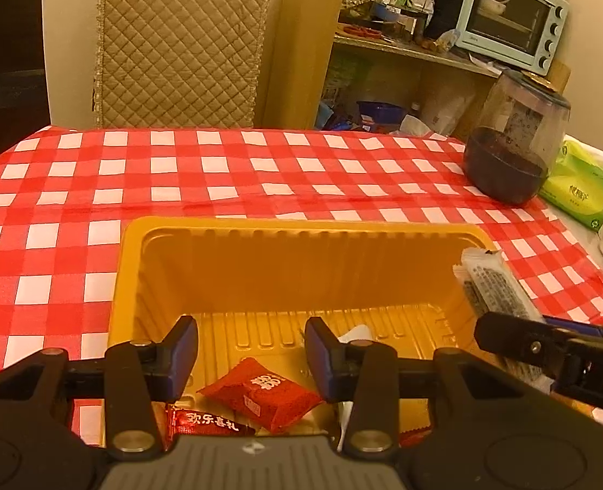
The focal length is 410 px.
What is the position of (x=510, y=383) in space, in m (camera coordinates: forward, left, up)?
(0.079, -0.048, -0.031)

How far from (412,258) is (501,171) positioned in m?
0.262

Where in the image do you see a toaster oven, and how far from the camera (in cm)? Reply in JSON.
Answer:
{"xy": [507, 14], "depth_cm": 99.8}

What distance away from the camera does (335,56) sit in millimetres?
1240

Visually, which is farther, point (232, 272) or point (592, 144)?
point (592, 144)

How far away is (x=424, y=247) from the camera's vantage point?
0.301 m

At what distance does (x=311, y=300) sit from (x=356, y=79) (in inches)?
46.86

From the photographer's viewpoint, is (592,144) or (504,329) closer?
(504,329)

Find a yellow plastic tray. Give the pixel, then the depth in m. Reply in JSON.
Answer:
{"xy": [300, 228], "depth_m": 0.269}

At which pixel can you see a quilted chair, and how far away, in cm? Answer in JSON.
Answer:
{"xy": [177, 41], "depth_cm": 87.4}

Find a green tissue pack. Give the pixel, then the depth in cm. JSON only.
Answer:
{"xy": [580, 190], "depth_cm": 51.9}

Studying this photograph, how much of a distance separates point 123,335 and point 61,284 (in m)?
0.125

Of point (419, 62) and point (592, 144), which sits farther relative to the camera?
point (419, 62)

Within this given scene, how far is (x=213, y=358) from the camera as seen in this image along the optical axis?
254 millimetres

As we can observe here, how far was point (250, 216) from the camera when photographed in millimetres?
360

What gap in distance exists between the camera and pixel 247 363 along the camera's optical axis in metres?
0.241

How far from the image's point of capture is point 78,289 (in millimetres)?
263

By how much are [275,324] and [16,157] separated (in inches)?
13.50

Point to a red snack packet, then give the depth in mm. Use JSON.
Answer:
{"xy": [264, 391], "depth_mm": 212}

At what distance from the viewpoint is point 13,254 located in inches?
10.52

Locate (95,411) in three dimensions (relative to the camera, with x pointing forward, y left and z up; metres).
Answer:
(0.202, 0.118, -0.100)

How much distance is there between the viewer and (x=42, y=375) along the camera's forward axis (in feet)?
0.242
